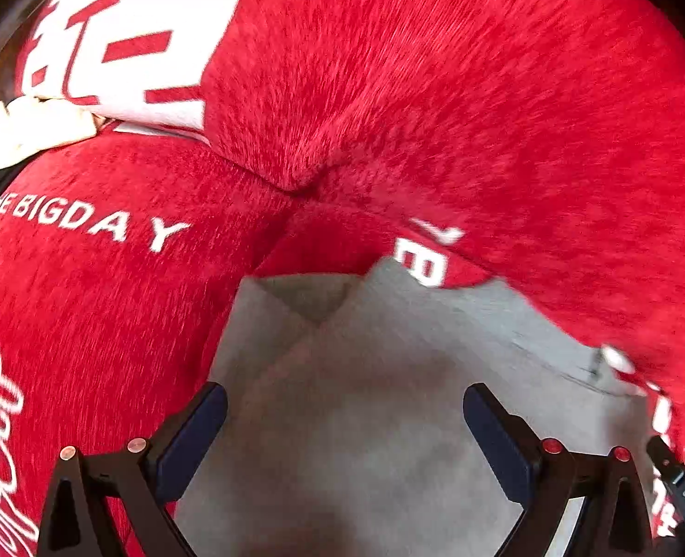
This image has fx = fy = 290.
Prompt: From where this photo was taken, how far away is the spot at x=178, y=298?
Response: approximately 158 mm

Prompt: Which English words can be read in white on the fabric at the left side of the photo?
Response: "BIG DAY"

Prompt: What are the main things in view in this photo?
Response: Red plush fabric with white lettering, grey cloth, black gripper fingers, a cream item at the left edge

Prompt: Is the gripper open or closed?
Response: The gripper is open.

